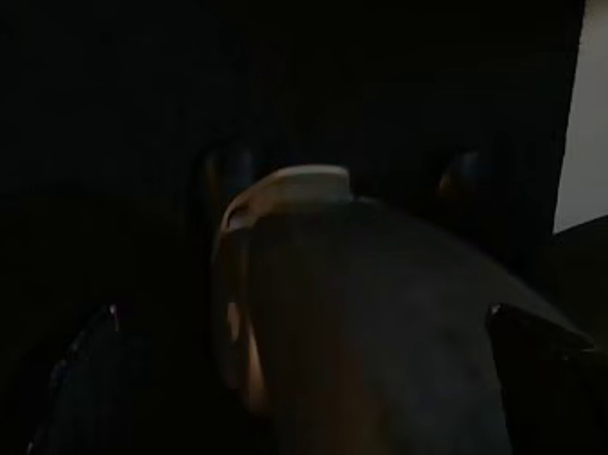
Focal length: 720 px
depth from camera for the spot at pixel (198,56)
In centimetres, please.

57.9 centimetres

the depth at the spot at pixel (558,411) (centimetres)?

9.0 centimetres

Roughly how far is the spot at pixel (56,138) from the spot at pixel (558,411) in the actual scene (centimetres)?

54.1 centimetres

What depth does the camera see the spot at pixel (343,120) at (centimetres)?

62.3 centimetres

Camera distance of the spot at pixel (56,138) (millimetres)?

570 millimetres

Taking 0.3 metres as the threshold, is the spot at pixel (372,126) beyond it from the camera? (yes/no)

Yes

